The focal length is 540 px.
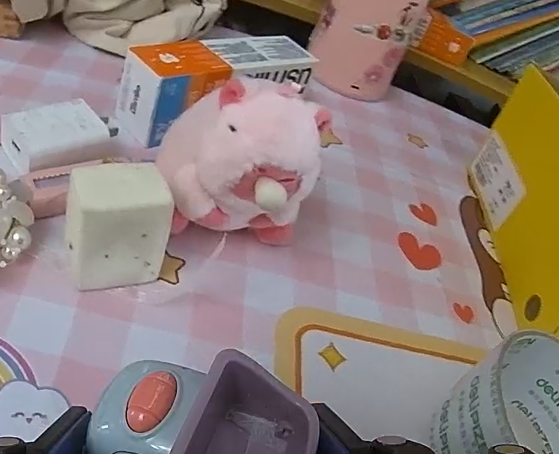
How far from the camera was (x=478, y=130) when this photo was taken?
1.864ft

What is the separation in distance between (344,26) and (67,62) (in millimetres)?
237

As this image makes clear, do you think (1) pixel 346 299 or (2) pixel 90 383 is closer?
(2) pixel 90 383

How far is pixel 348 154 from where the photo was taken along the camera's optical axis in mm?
417

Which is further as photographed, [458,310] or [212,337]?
[458,310]

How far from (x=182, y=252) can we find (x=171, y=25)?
245 millimetres

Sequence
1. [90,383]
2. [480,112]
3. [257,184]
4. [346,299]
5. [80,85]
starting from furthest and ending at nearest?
[480,112], [80,85], [346,299], [257,184], [90,383]

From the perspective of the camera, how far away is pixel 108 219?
218 millimetres

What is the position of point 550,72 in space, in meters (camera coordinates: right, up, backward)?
(0.359, 0.208, -0.631)

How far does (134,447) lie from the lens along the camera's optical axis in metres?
0.106

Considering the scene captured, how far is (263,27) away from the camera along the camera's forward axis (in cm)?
55.5

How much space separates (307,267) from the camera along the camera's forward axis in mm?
306

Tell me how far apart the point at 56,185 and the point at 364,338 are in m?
0.181

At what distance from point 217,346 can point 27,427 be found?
95 mm

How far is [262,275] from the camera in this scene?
29.0 cm

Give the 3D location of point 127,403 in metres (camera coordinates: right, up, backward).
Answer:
(-0.033, -0.039, -0.113)

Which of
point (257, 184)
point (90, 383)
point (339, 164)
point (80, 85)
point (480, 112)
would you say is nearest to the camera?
point (90, 383)

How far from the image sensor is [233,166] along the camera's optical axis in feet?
0.756

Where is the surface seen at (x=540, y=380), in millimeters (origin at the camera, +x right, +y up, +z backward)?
(121, -65, -220)

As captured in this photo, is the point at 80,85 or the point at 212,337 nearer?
the point at 212,337

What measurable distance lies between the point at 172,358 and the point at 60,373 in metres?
0.051

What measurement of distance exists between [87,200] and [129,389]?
116mm

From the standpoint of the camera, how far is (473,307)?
1.111 ft
